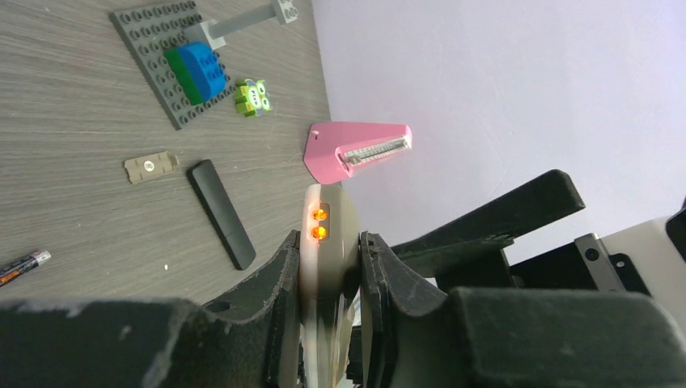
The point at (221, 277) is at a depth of 44.0 centimeters.
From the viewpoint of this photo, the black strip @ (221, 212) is 44.1 centimeters away.
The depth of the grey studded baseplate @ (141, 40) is 36.7 centimeters.
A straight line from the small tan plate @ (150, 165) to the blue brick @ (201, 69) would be 12.1 centimeters long.
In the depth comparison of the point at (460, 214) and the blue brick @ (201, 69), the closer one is the blue brick @ (201, 69).
